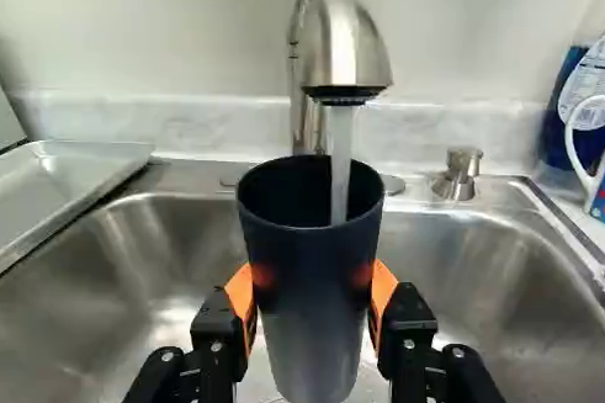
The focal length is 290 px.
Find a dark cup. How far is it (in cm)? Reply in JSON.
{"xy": [311, 264], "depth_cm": 12.6}
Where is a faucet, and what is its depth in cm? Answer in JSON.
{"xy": [338, 58], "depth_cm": 14.2}
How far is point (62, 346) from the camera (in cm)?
32.0
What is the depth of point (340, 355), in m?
0.17
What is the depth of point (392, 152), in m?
0.45
